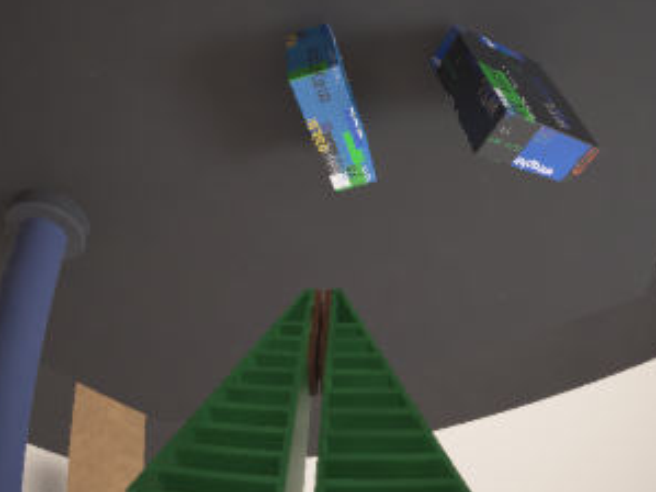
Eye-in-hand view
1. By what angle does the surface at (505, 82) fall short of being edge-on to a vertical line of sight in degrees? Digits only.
0
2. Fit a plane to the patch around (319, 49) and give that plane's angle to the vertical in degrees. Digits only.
0
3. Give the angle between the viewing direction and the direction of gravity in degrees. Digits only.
53
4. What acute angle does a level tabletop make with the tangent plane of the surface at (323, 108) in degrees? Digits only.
0
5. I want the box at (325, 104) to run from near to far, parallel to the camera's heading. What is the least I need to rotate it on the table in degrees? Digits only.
12
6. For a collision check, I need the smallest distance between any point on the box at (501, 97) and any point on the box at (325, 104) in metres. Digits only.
0.06
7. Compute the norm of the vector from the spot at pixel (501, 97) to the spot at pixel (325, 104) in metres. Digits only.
0.11
